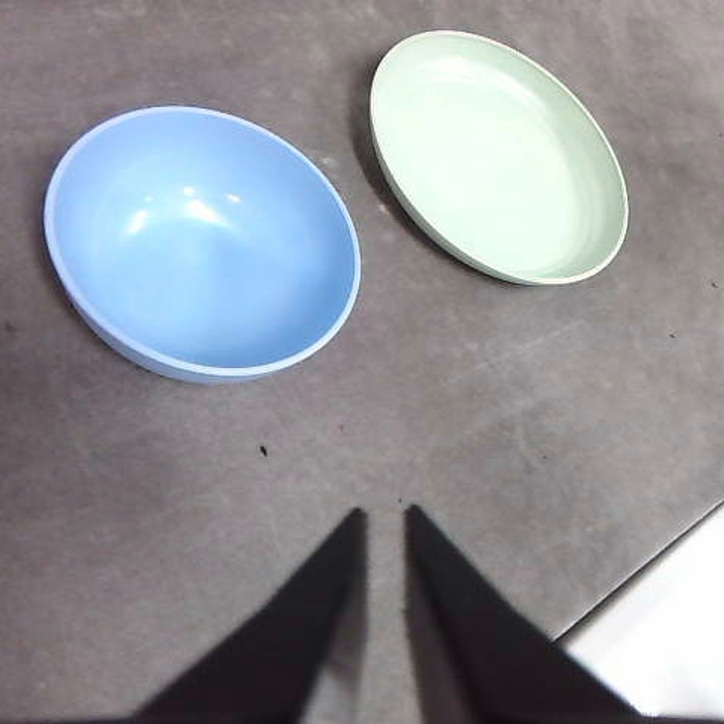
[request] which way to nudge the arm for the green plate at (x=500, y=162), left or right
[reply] To bring the tool in line with the green plate at (x=500, y=162), nudge it right.
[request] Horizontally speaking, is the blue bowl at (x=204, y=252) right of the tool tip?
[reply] no
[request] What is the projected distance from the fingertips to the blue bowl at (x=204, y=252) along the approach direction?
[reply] To be level with the blue bowl at (x=204, y=252), the gripper must still advance 9.5 in.
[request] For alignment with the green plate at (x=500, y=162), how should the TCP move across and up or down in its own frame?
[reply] The sideways and vertical offset from the gripper's axis to the green plate at (x=500, y=162) is 3.0 in to the right and 1.4 in up.
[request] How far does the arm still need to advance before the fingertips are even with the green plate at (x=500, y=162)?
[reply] The gripper's remaining advance to be level with the green plate at (x=500, y=162) is 15.5 in.
